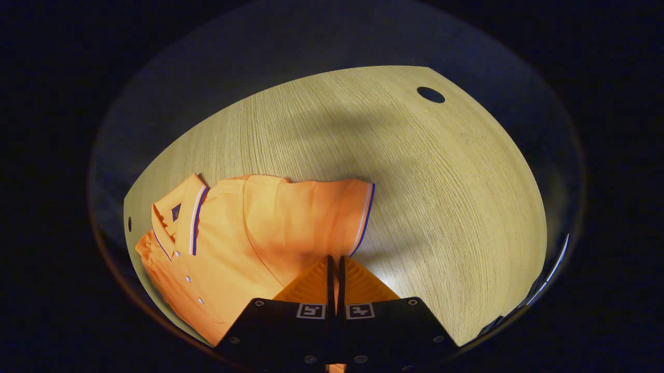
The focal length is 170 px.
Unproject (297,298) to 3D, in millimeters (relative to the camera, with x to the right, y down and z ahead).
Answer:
(-22, 75, 81)

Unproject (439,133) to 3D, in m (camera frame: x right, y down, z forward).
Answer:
(0.141, -0.086, 0.176)

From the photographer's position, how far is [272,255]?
0.149m

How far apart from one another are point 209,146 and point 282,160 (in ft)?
0.478

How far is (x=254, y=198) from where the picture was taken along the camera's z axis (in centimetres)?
17.0

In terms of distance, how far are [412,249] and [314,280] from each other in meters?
0.097

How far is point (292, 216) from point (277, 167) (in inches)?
2.53

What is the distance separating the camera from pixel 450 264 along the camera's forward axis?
129 mm

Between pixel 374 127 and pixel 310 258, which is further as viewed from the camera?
pixel 374 127

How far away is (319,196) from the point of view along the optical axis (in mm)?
162

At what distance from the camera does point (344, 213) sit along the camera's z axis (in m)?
0.153

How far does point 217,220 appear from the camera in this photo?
16.2 centimetres

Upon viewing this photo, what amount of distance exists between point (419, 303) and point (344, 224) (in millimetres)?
102

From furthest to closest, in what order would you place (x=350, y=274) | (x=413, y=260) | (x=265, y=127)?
1. (x=265, y=127)
2. (x=413, y=260)
3. (x=350, y=274)

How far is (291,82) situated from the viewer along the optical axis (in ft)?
0.764

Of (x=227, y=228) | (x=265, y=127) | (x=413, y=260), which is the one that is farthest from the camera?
(x=265, y=127)

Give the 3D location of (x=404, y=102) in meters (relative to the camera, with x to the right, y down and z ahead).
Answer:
(0.105, -0.148, 0.197)

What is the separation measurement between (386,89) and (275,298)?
1.034ft

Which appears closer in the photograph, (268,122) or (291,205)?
(291,205)

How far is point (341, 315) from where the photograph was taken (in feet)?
0.208

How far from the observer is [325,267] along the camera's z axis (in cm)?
12.5

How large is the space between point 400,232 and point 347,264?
6.2 cm

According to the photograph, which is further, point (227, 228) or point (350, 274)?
point (227, 228)
